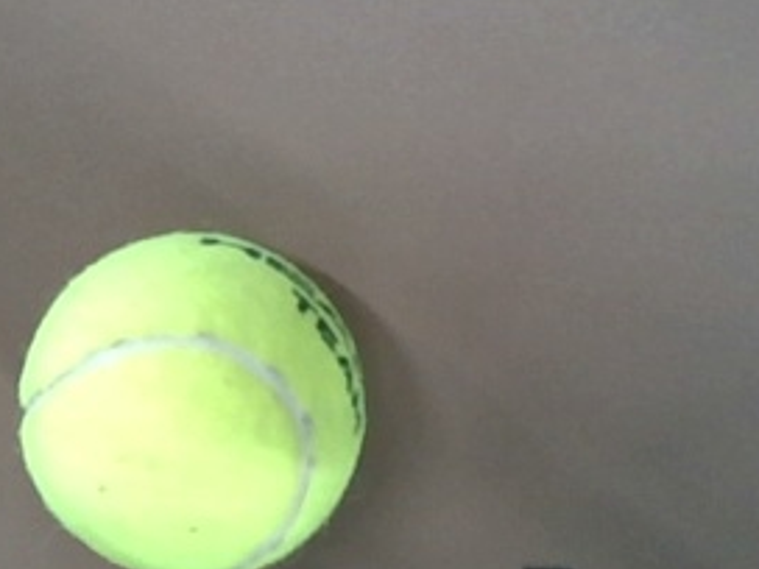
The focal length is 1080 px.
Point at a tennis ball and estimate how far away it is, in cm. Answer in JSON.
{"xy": [193, 377], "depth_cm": 17.7}
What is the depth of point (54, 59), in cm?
22.8
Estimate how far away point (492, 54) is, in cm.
21.2
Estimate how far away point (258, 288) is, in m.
0.190
